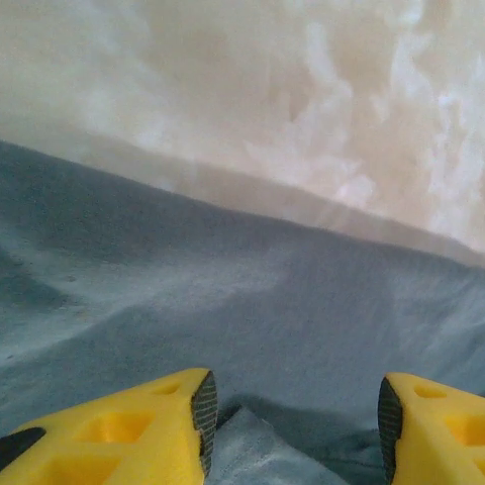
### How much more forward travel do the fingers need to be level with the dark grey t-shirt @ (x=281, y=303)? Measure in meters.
0.063m more.

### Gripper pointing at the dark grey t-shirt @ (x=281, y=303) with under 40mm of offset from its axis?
Yes.

